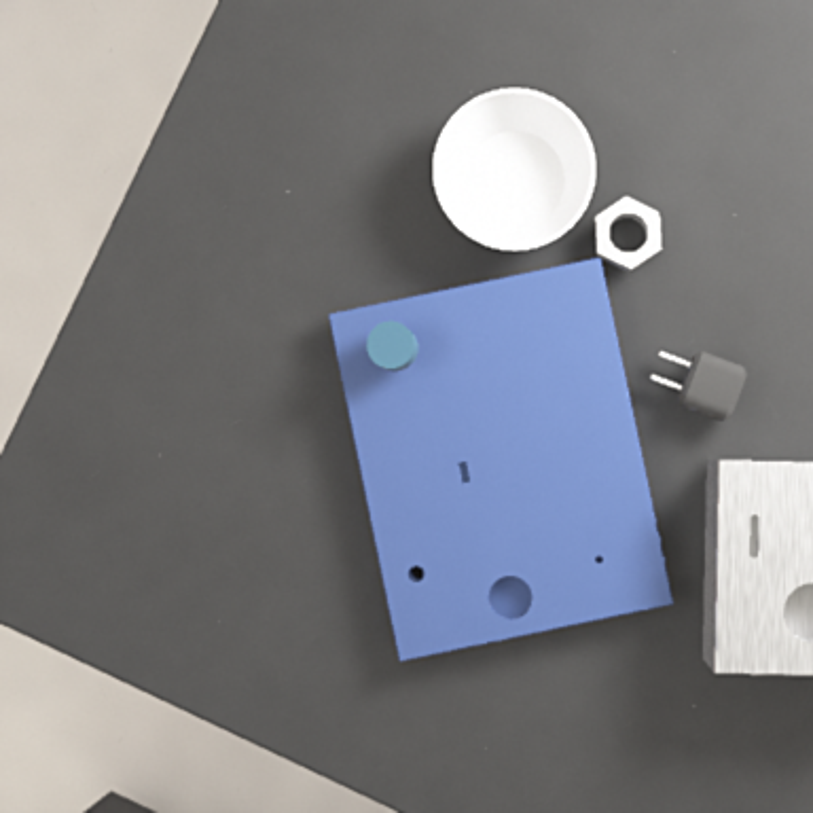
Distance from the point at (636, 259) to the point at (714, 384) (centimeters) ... 8cm
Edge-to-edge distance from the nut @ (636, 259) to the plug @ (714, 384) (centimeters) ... 5cm
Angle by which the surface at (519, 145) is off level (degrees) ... 0°
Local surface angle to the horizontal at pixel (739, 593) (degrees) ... 0°
